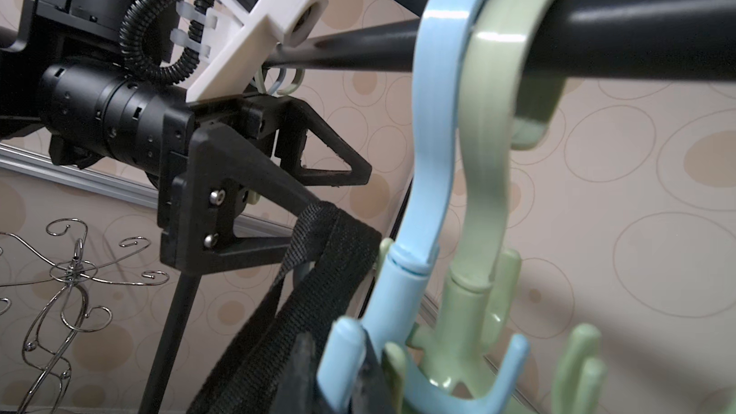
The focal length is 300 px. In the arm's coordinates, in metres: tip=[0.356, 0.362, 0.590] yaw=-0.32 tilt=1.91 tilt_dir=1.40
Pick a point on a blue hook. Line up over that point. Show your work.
Blue hook: pixel (434, 140)
Where the gripper would land: (334, 348)
Gap right in the image ≈ -0.002 m
Gap up in the image ≈ -0.017 m (measured in the arm's xy plane; from this camera angle, the point appears above the landing spot)
Image right, in the arm's axes = (cos(yaw), sin(yaw)) = (cos(-0.32), sin(-0.32)) = (0.949, -0.315)
Image up, in the arm's axes = (-sin(yaw), cos(yaw)) = (0.315, 0.949)
Move = gap right × image right + gap up × image up = -0.002 × (0.949, -0.315) + (-0.017) × (0.315, 0.949) = (-0.007, -0.016) m
Target = tip + move = (0.356, 0.362) + (-0.007, -0.016) = (0.349, 0.346) m
Distance to move = √((-0.007)² + (-0.016)²) = 0.017 m
Lined up already (within 0.02 m)? 0.017 < 0.02, so yes
